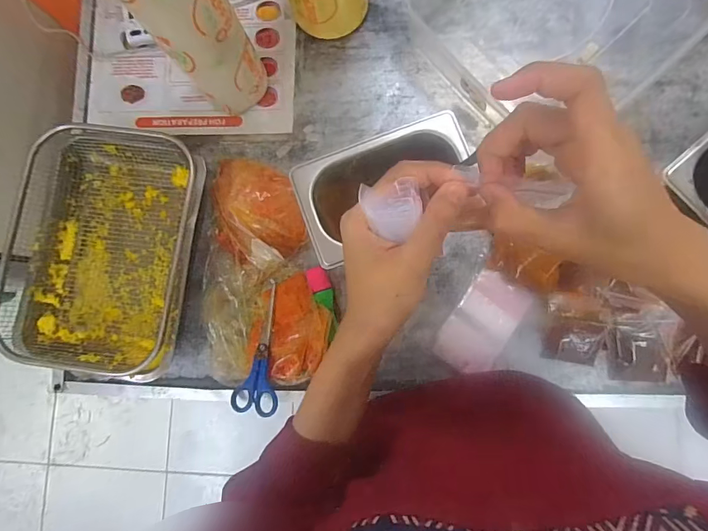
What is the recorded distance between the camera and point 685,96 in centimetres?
51.5

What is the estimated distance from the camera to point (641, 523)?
176mm

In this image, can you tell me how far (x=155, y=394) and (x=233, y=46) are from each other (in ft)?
4.012

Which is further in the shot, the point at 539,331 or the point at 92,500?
the point at 92,500

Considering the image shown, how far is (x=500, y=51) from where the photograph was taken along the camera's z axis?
1.800 ft

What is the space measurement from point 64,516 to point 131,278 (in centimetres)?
134.5

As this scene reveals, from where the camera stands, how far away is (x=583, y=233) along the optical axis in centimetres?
20.3

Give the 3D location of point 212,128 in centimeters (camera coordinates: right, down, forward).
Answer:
(-19.0, -18.6, 56.7)

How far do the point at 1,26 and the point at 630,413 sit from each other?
1.208 metres

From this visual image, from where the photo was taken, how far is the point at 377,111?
0.560 meters

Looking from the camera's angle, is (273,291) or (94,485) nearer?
(273,291)

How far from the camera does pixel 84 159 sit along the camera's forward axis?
1.832 ft

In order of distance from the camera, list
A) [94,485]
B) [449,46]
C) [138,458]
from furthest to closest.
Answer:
[94,485] → [138,458] → [449,46]

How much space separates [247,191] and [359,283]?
0.309 metres

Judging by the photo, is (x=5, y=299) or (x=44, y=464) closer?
(x=5, y=299)

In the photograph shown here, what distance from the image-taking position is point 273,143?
0.574m

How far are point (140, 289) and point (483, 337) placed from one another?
45.4 centimetres

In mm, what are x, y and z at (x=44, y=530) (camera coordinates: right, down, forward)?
(-983, 846, 1363)

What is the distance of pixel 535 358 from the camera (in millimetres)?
504

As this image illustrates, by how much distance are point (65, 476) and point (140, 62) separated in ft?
4.624

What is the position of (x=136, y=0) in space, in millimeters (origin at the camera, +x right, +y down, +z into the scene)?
(-188, -231, 369)

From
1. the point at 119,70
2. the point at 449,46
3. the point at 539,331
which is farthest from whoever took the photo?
the point at 119,70

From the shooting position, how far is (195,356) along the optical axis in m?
0.559
